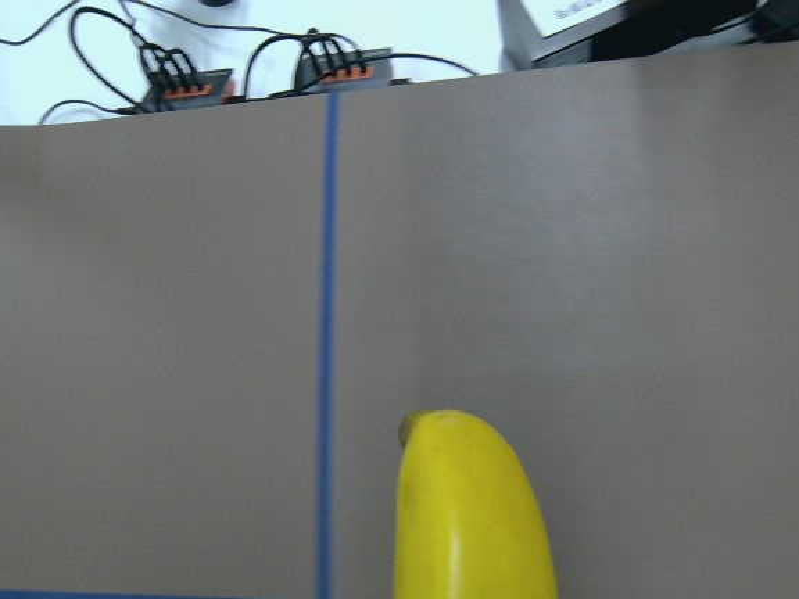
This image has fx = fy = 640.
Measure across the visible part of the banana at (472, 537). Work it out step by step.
Actual span ≈ 3.8 cm
Endpoints: (397, 537), (547, 537)
Span in the image = 547 − 397 = 150 px
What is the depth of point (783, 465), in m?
0.386
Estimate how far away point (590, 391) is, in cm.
42.6
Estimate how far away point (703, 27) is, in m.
0.471
